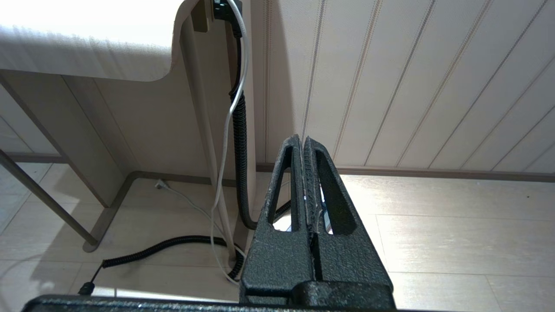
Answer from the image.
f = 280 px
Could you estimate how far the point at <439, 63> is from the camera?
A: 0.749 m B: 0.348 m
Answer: A
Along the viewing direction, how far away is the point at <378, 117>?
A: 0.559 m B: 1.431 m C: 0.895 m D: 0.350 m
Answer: C
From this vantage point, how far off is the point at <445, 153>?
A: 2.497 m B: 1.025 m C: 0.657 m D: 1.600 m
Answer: B
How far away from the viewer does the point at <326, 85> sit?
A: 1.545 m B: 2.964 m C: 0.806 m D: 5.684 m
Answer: C
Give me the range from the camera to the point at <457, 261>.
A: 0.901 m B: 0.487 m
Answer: A
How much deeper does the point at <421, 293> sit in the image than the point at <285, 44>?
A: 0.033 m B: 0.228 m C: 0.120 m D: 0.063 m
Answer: C
